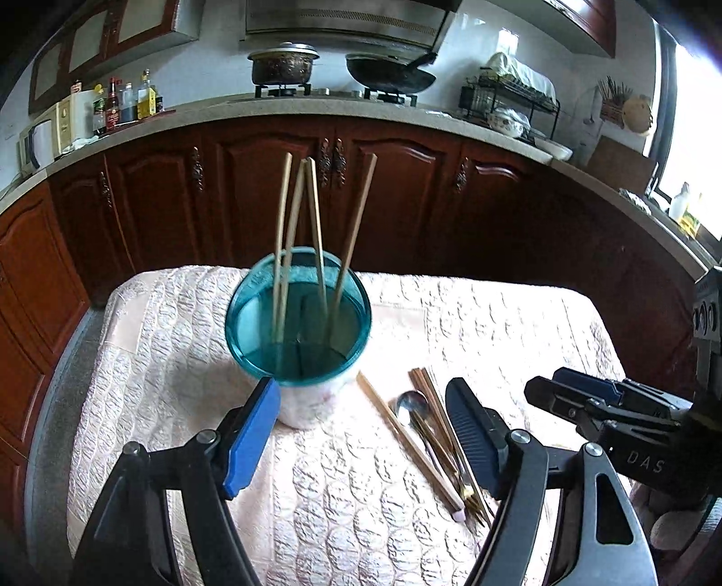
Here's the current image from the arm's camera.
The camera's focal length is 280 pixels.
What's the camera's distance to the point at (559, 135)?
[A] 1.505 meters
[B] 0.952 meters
[B]
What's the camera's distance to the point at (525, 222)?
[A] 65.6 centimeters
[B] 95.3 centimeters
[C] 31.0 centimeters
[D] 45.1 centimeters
[B]
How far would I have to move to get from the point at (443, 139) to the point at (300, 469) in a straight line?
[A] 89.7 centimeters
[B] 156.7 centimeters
[A]
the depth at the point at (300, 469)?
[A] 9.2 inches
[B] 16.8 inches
[A]
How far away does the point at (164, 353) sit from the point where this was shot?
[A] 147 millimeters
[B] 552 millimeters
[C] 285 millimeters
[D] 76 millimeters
[C]
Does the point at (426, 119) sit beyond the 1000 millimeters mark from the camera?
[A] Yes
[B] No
[B]
